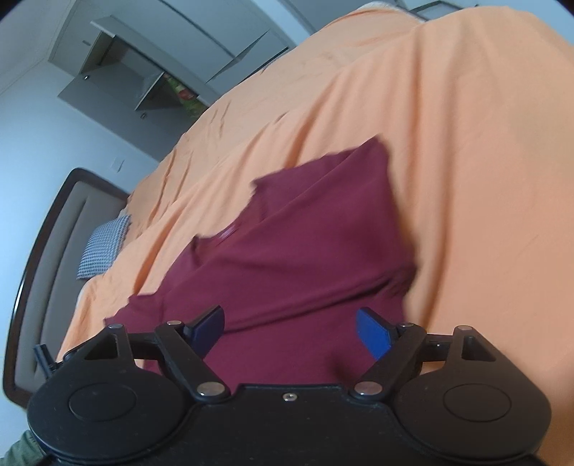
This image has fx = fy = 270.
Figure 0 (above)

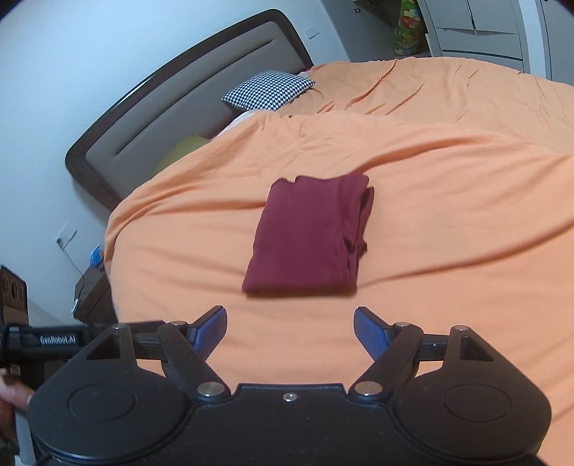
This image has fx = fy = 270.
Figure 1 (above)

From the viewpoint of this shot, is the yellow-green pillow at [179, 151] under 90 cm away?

No

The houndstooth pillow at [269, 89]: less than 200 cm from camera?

Yes

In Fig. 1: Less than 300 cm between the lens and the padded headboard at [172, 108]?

Yes

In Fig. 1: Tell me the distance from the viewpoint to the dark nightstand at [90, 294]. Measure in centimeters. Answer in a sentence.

The range from the camera to the dark nightstand at [90, 294] is 129.8 cm.

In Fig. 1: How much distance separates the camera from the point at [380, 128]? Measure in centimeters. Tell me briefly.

The point at [380, 128] sits 60.6 cm from the camera.

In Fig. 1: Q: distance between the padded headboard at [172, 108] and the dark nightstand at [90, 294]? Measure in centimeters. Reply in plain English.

Straight-line distance, the padded headboard at [172, 108] to the dark nightstand at [90, 294]: 128.1 cm.

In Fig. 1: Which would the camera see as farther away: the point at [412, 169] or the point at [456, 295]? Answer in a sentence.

Of the pair the point at [412, 169] and the point at [456, 295], the one farther out is the point at [412, 169].

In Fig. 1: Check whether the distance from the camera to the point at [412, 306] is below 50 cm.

Yes

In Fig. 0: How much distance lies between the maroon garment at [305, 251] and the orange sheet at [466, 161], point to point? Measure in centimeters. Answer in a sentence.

The straight-line distance between the maroon garment at [305, 251] and the orange sheet at [466, 161] is 17.3 cm.

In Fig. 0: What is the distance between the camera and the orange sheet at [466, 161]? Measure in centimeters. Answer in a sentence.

Looking through the camera, the orange sheet at [466, 161] is about 18.2 cm away.

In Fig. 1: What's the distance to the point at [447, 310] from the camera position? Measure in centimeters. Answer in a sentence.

The distance between the lens and the point at [447, 310] is 31.1 cm.

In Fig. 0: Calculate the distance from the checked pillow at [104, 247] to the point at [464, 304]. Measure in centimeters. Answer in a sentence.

Going straight from the checked pillow at [104, 247] to the point at [464, 304] covers 177.0 cm.

